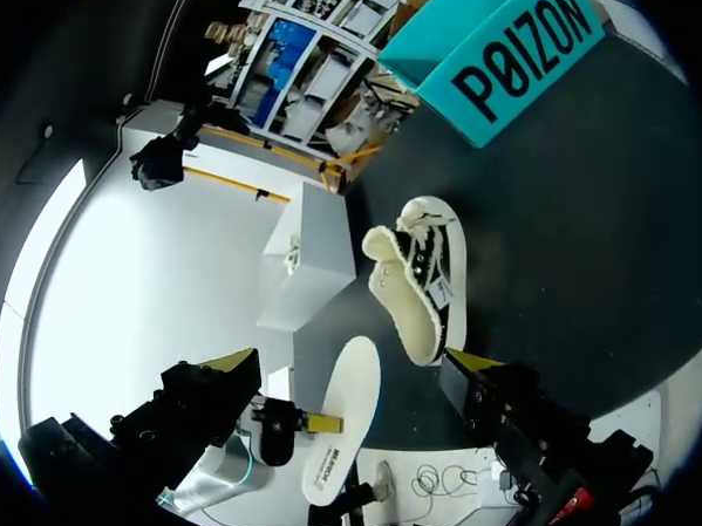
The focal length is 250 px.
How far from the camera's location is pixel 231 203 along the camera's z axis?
1.85 m

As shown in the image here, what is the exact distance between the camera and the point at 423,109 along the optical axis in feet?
1.60

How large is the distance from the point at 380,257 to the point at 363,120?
2.21 meters

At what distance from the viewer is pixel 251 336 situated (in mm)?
1539

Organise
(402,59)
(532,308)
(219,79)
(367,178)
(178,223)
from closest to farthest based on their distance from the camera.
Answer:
(532,308) < (402,59) < (367,178) < (178,223) < (219,79)

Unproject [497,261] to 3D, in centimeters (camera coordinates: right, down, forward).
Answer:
(19.1, -0.2, 28.3)

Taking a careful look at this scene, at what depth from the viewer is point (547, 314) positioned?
0.21 m

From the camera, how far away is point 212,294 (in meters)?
1.51

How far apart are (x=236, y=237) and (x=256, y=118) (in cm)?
120.6

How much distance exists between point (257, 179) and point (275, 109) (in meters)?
0.71

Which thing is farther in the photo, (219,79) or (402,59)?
(219,79)

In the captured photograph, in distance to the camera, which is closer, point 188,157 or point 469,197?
point 469,197

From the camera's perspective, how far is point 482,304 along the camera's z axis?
289 millimetres

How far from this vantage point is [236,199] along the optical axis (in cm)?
189.0

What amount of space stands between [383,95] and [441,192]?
1503 millimetres

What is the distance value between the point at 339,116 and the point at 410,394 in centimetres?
259.7

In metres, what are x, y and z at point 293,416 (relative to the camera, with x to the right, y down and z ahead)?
(-0.084, 0.224, 0.305)

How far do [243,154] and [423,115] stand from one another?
205.8 cm

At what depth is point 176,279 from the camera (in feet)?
4.59

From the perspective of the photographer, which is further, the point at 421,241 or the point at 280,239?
the point at 280,239

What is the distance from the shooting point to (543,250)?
0.748ft

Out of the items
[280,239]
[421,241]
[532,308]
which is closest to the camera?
[532,308]

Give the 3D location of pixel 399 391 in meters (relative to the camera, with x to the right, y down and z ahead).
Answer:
(0.080, 0.214, 0.367)
